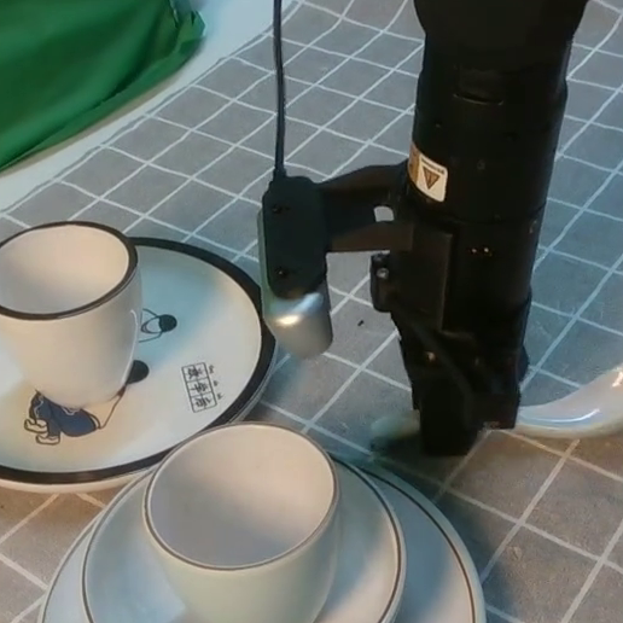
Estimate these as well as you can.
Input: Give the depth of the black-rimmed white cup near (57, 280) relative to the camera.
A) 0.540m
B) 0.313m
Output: A
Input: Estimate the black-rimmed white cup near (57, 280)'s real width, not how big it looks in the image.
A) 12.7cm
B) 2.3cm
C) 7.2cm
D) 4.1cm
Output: C
